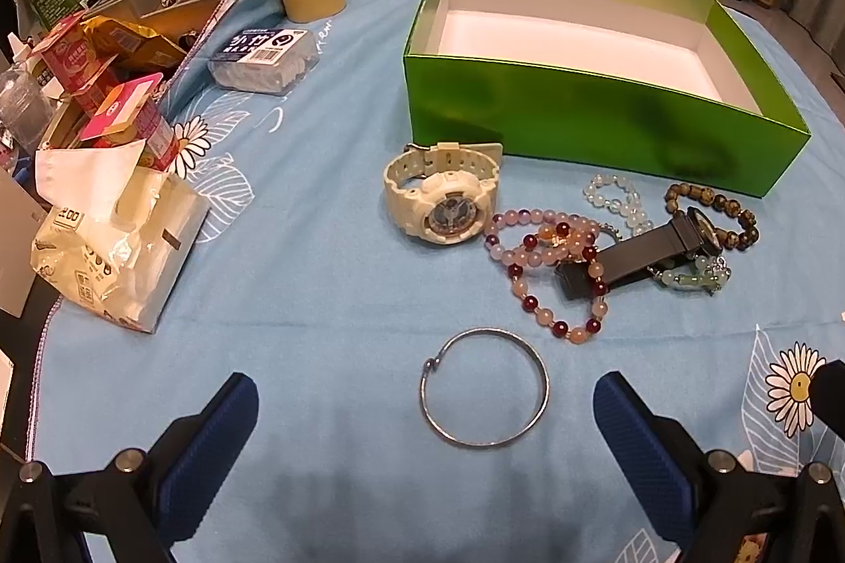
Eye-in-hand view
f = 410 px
**Say the depth of the white watch. (in cm)**
21.1 cm.

**Can I get the width of the white watch? (in cm)**
5.8 cm.

**What's the depth of the green box at (x=551, y=97) in this frame? (in cm)**
21.0 cm.

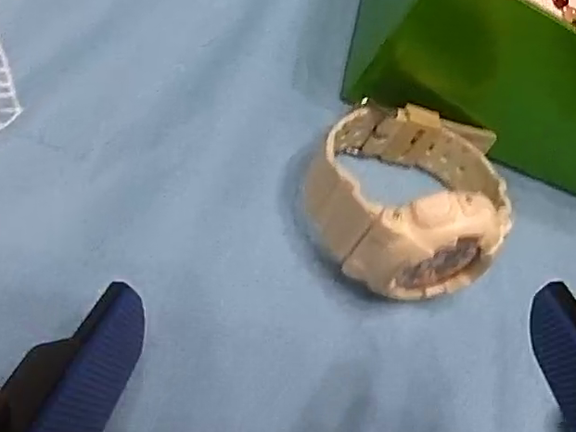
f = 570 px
**Say the depth of the white watch. (in cm)**
14.8 cm.

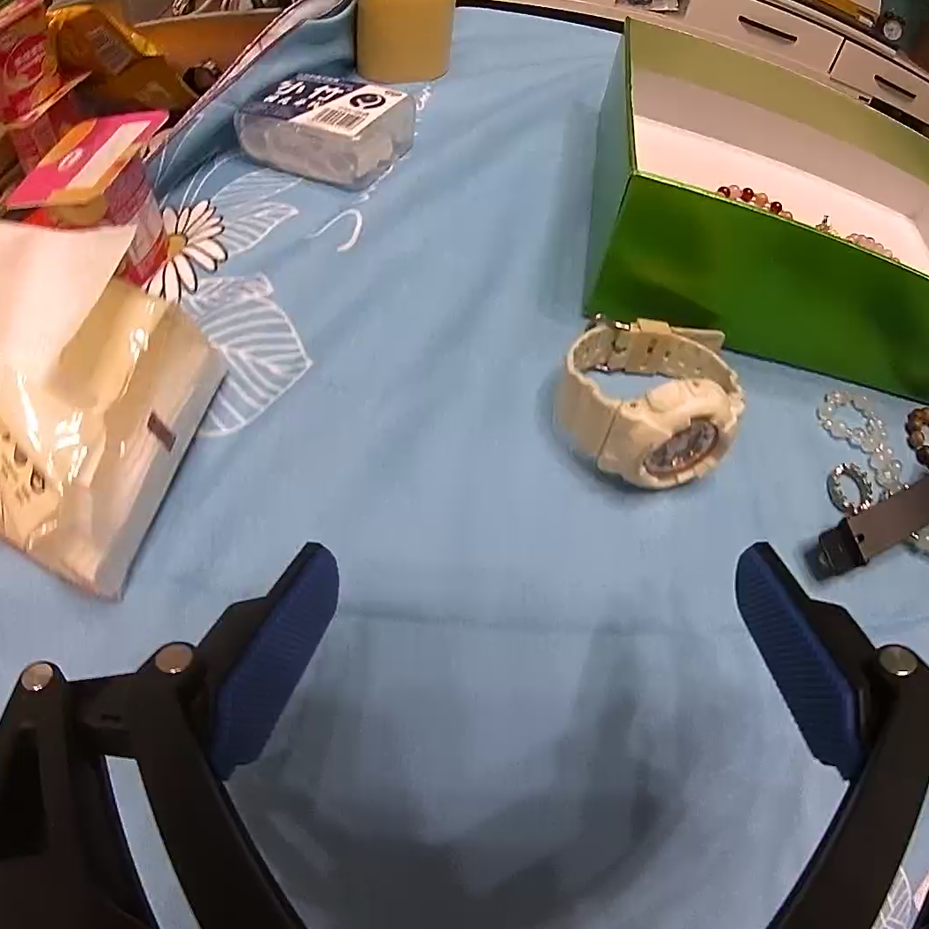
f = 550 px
**Say the depth of the white watch. (in cm)**
16.1 cm.

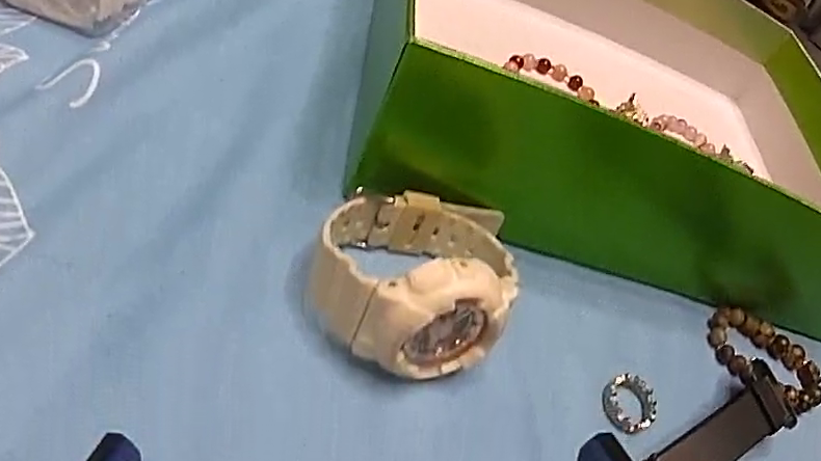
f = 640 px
**Say the depth of the white watch. (in cm)**
17.4 cm.

